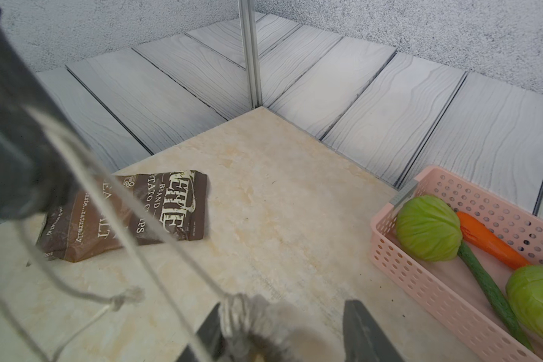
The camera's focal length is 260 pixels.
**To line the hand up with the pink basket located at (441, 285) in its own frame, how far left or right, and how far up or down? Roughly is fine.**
right: 19 cm / down: 18 cm

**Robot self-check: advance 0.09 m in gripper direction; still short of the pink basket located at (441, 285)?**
yes

